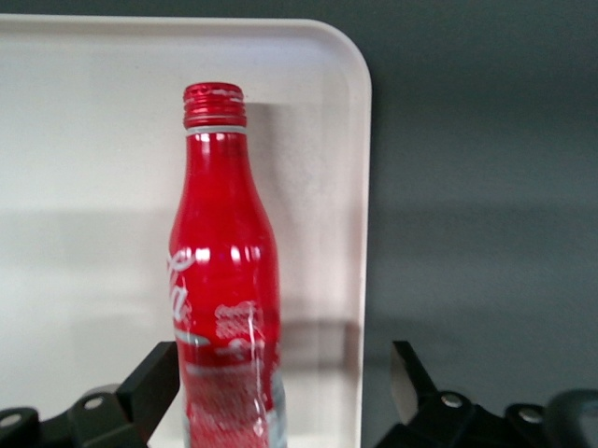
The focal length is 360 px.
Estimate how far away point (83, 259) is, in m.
0.199
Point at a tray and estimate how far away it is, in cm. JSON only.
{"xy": [92, 153], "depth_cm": 19.3}
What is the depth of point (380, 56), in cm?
19.2
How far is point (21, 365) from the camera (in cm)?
20.6
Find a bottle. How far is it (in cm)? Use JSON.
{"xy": [222, 259], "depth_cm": 13.8}
